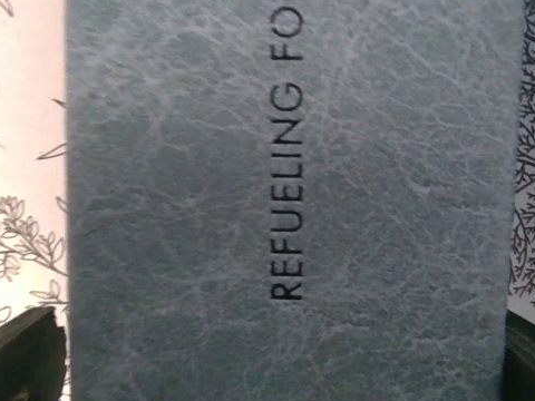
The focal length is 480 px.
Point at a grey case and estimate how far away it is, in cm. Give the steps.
Position in the image: (293, 121)
Edge pixels: (69, 158), (513, 158)
Size in the image = 513 - 69 = 444 px
Actual size ≈ 6.2 cm
Distance from the camera = focal length * actual size / size in the image = 480 * 6.2 / 444 = 6.7 cm
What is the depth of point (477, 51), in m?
0.065
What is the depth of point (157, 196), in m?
0.067
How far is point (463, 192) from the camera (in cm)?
6.6
